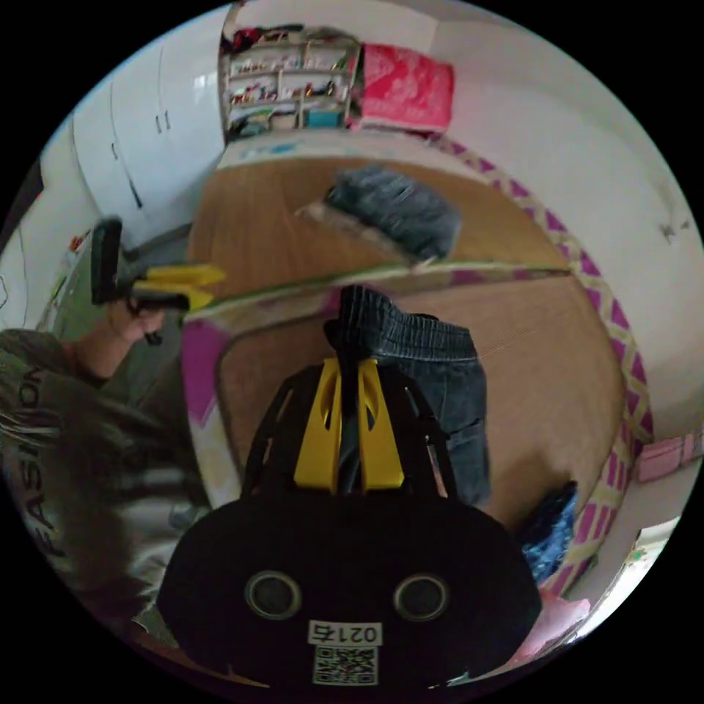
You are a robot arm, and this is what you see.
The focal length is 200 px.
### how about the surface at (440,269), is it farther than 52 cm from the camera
nope

